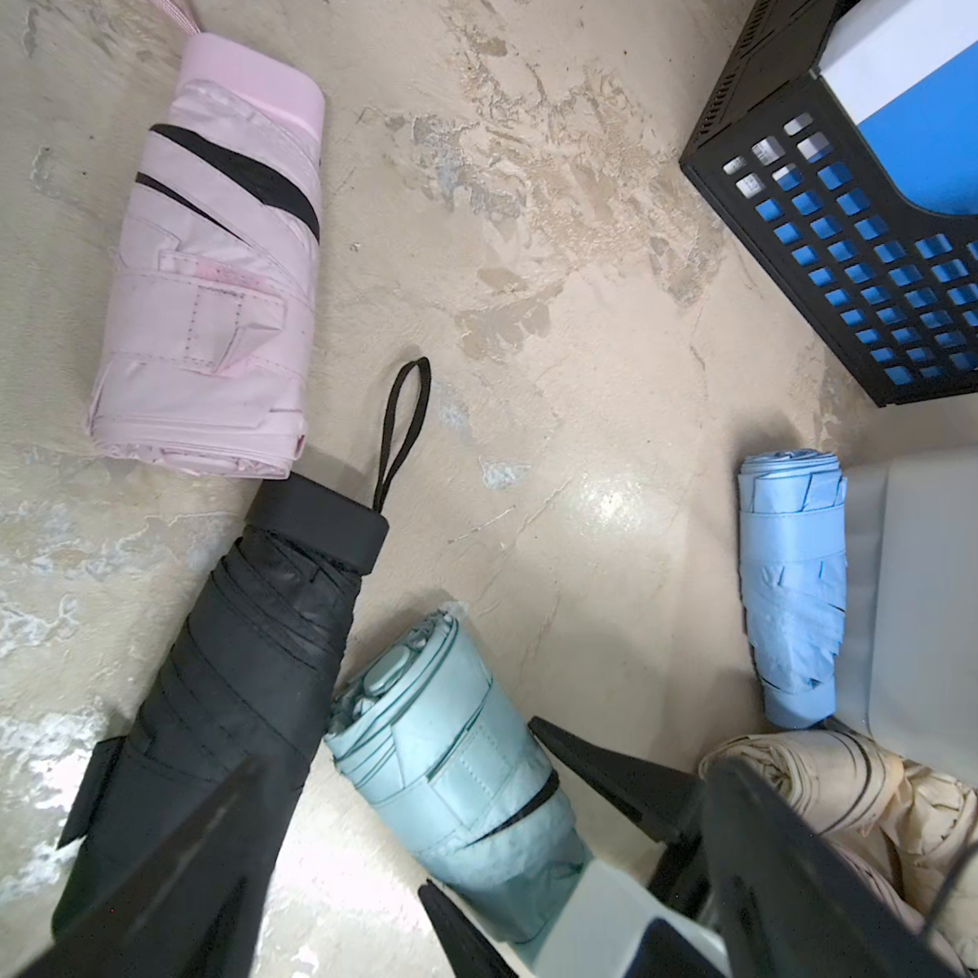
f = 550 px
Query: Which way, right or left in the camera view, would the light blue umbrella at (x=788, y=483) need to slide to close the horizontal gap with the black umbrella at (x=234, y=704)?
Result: Left
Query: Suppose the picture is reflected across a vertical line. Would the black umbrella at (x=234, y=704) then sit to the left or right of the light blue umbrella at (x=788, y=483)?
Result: Right
